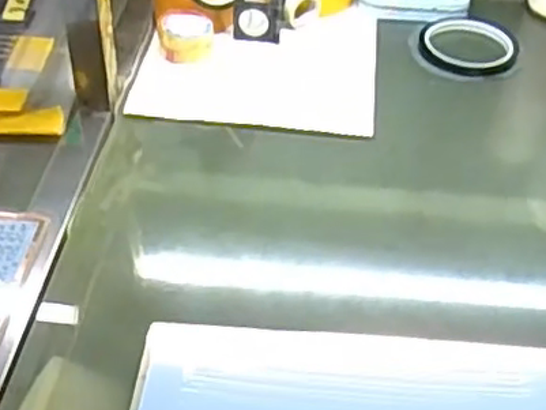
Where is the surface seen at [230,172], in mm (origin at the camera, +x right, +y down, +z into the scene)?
(-34, -25, 633)

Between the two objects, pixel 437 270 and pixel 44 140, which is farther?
pixel 44 140

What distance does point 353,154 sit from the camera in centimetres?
66.3

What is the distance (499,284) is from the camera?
548mm

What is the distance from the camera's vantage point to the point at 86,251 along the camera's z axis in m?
0.559

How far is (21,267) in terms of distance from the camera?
0.538m

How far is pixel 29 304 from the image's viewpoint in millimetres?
515

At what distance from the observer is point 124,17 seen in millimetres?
813

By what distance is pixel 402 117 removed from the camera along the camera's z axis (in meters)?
0.696

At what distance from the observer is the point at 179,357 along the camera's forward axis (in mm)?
473

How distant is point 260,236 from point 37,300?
16.6cm

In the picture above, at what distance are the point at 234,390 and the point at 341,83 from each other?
36.9 centimetres

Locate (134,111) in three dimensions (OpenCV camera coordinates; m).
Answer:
(-0.121, -0.080, 0.688)

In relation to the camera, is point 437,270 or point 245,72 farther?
point 245,72

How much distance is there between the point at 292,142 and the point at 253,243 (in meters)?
0.124

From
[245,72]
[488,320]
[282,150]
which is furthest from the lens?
[245,72]

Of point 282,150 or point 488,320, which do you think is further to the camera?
point 282,150

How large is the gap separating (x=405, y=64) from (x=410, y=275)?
0.276 m

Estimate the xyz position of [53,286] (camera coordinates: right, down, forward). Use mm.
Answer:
(-151, 56, 531)

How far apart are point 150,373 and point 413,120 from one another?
354 mm

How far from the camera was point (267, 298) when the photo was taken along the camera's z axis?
0.534 m

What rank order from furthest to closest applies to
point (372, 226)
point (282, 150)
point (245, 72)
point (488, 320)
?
point (245, 72) → point (282, 150) → point (372, 226) → point (488, 320)

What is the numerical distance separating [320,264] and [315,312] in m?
0.045
